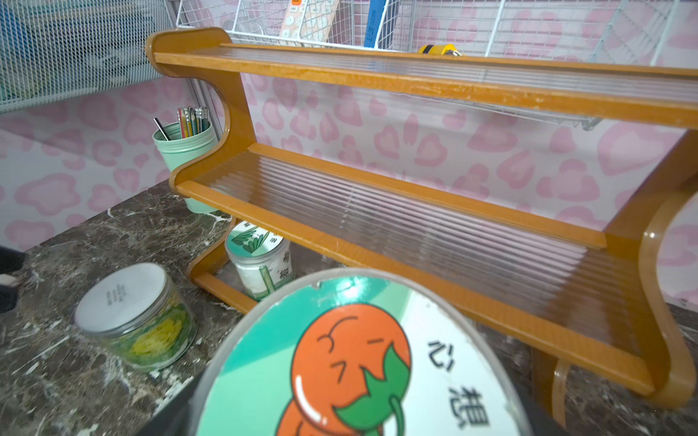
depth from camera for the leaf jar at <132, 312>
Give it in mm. 261 millimetres
